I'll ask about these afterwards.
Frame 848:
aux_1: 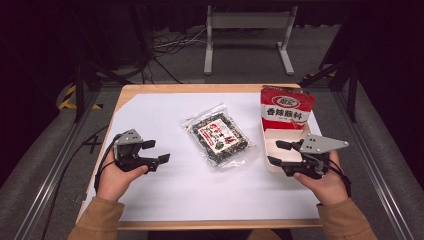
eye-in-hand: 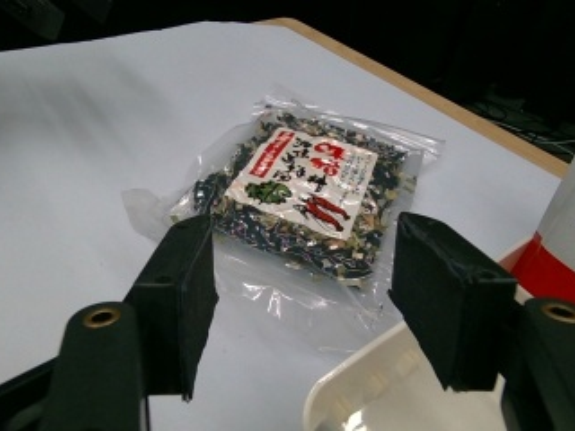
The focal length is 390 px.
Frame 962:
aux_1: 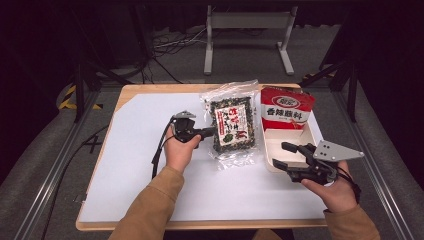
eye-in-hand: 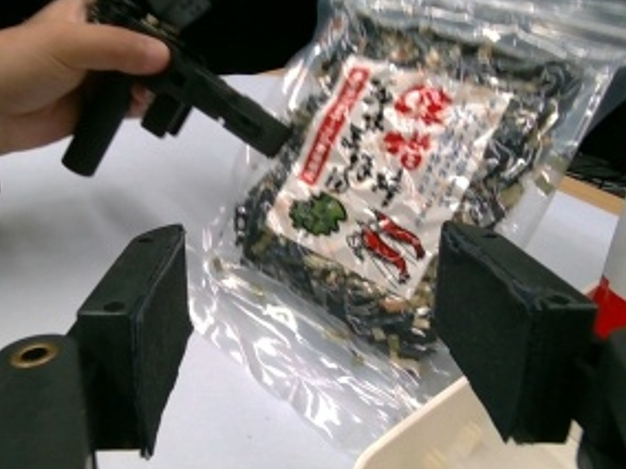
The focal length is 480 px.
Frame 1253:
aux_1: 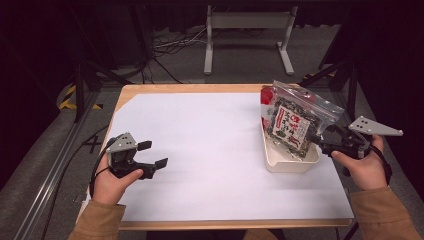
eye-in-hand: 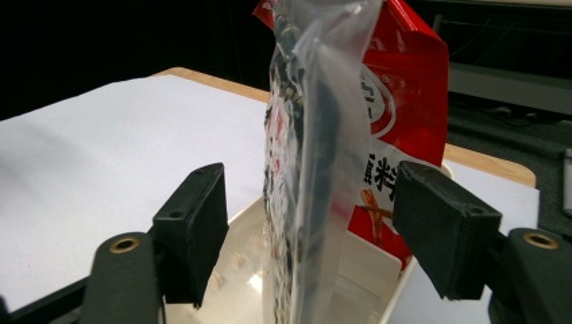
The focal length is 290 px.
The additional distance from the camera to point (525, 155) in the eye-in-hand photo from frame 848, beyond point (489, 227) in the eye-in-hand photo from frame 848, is 4.1 in.
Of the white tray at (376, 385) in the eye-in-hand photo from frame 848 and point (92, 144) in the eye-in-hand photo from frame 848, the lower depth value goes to the white tray at (376, 385) in the eye-in-hand photo from frame 848.
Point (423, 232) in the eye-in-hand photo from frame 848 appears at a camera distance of 3.5 in.
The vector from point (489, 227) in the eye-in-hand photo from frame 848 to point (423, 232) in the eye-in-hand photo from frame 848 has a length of 10.9 in.
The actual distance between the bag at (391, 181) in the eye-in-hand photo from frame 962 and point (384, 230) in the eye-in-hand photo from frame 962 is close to 1.1 in.
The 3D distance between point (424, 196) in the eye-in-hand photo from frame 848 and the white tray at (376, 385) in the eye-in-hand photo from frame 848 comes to 7.5 in.
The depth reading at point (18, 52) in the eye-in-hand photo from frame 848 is 18.5 in.
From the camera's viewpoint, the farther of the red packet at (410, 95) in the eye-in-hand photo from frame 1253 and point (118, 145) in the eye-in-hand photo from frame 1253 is point (118, 145) in the eye-in-hand photo from frame 1253.
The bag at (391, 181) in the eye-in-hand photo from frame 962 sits 11.0 in from the camera.
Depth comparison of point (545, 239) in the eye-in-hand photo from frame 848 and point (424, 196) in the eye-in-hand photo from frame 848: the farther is point (424, 196) in the eye-in-hand photo from frame 848.
